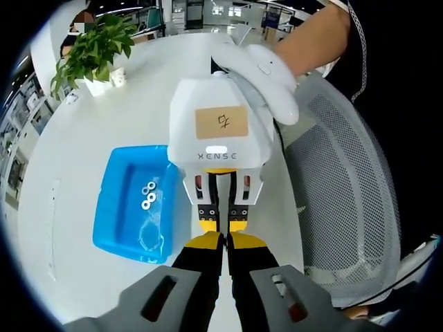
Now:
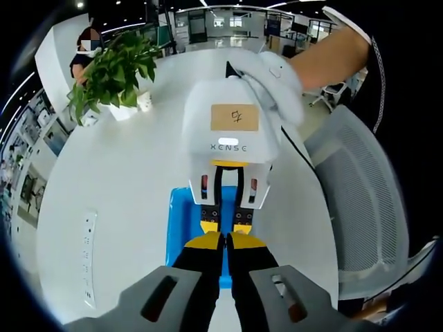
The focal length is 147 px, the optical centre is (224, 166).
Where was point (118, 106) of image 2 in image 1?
[91, 80]
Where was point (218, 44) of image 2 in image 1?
[214, 32]
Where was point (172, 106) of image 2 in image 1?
[142, 82]
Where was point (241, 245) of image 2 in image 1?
on the gripper
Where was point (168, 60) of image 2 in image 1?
[155, 42]
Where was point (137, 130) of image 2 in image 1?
[106, 104]
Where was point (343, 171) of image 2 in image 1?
[318, 151]
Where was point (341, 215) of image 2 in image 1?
[313, 205]
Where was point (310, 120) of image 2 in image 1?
hidden
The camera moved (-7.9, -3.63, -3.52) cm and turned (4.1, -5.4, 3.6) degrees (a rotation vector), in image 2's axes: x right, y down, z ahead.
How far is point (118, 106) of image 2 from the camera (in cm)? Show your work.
Match in image 1: (91, 80)
Lens distortion: too large to triangulate
Depth by eye ≈ 35.5 cm
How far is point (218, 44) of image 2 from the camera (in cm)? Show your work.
Match in image 1: (214, 32)
Lens distortion: too large to triangulate
Depth by eye ≈ 339.0 cm
